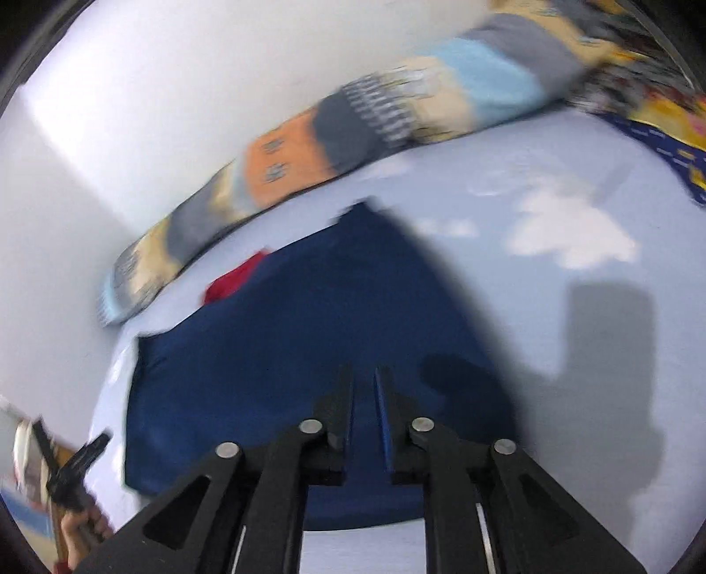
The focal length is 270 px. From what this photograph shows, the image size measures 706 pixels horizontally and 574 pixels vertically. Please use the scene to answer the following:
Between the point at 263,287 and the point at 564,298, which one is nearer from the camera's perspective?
the point at 564,298

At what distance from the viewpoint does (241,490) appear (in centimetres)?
5.7

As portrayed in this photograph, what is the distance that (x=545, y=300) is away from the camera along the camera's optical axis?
0.551ft

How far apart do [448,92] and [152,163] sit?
1.159 metres

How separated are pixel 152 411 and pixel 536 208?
0.554 meters

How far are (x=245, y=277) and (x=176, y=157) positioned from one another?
91.6cm

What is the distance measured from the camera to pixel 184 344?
1.160 feet

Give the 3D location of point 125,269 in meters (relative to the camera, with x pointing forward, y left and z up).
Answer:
(0.646, 0.762, 0.109)

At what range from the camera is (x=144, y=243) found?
613 millimetres

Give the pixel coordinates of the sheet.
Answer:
(573,238)

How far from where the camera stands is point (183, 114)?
2.242 feet

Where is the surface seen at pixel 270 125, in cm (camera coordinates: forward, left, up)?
(80.1, 31.8, 64.5)

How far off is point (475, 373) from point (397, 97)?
1.362 feet

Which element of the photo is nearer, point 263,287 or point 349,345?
point 349,345

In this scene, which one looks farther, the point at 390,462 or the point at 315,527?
the point at 315,527

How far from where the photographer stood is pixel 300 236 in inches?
15.78

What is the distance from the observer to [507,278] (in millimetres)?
195

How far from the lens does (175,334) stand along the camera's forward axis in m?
0.386
